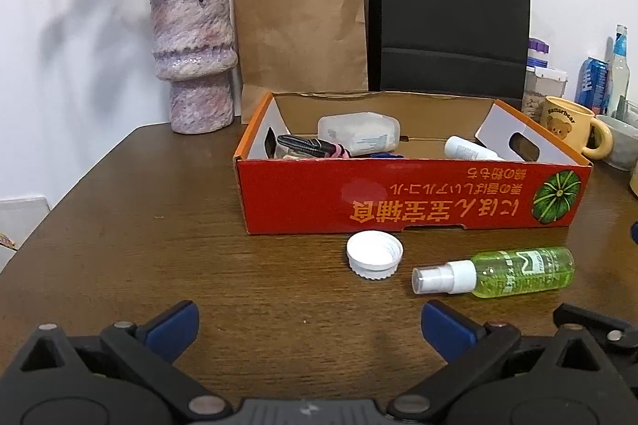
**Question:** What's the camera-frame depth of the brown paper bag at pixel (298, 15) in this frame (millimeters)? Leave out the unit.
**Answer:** 486

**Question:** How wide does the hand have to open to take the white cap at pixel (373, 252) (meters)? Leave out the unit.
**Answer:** 0.041

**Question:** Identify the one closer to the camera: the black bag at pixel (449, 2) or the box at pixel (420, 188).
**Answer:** box

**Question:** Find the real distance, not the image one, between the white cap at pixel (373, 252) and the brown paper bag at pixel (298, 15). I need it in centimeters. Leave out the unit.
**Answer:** 41.9

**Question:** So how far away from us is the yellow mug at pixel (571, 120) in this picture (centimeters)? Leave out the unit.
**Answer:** 43.5

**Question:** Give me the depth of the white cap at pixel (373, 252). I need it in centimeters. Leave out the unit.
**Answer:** 25.5

